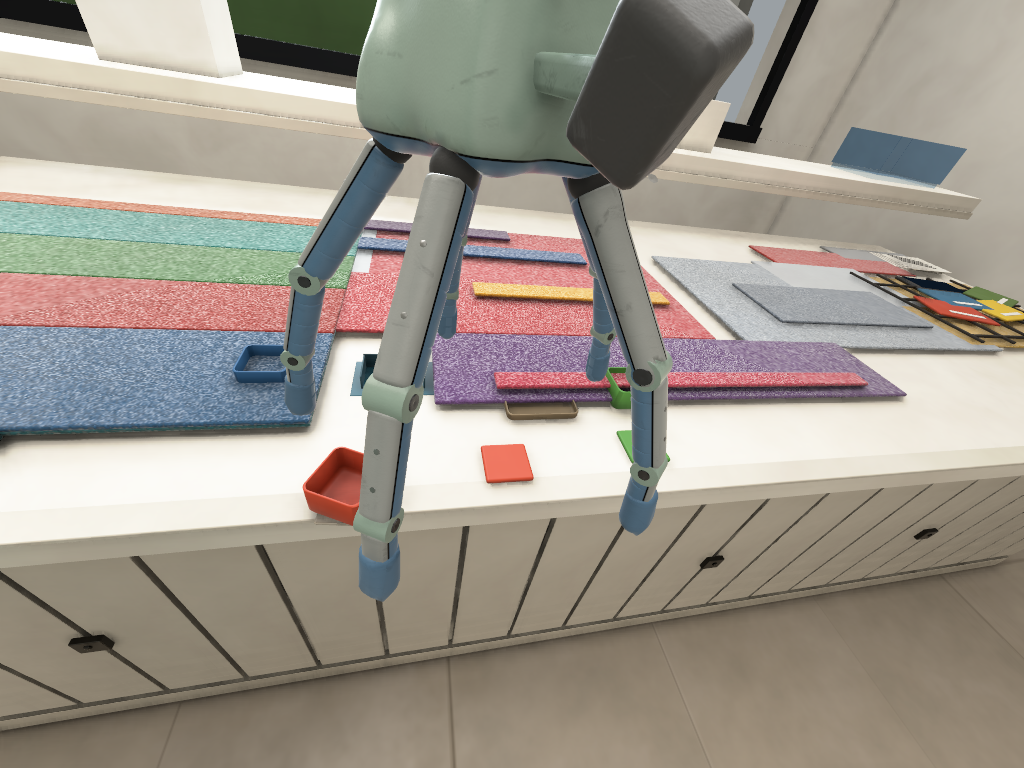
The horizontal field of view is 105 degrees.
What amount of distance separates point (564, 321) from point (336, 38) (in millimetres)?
2993

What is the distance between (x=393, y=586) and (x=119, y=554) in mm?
502

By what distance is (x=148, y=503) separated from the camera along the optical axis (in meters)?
0.435

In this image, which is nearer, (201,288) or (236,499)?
(236,499)

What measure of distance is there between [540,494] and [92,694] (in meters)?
1.032

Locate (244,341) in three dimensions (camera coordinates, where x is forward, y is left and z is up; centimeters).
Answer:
(64.2, 43.8, 7.0)

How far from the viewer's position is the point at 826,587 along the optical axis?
1.279 m

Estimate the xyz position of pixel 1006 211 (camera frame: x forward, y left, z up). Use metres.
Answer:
(2.103, -2.651, 0.925)

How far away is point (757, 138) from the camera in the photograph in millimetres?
2895

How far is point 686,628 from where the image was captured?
3.841 feet

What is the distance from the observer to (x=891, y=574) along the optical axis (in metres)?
1.350

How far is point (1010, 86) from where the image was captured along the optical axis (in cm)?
208.6

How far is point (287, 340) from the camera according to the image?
0.636 feet

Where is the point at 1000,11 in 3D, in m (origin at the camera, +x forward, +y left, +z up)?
(2.120, -2.640, 2.013)

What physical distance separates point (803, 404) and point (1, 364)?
1.297m

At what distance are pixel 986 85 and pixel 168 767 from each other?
14.294 ft

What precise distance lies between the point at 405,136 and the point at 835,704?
64.30 inches

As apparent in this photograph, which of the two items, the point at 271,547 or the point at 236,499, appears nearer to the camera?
the point at 236,499

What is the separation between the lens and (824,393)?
794 mm

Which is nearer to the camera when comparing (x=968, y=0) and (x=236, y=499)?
(x=236, y=499)

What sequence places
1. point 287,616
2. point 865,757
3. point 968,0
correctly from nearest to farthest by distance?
point 287,616 < point 865,757 < point 968,0

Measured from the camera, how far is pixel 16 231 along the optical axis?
804mm

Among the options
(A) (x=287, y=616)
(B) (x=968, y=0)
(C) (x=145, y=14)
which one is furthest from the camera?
(B) (x=968, y=0)
